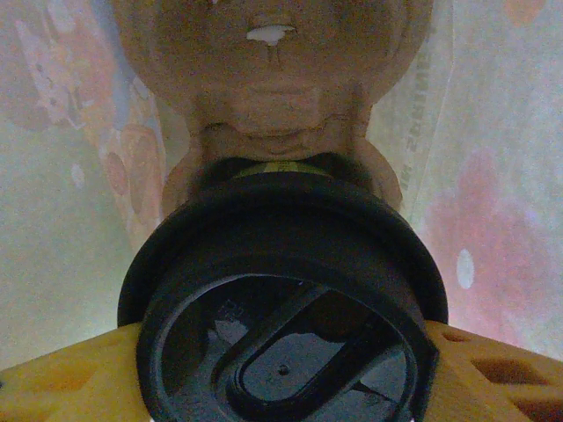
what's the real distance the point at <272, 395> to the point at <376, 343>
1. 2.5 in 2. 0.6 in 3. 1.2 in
3
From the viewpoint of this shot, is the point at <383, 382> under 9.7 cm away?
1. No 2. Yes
2
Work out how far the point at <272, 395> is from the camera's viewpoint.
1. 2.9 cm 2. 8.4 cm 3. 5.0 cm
2
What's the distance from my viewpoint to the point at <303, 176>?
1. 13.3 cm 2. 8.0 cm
2
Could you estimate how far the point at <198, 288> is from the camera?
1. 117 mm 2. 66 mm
2
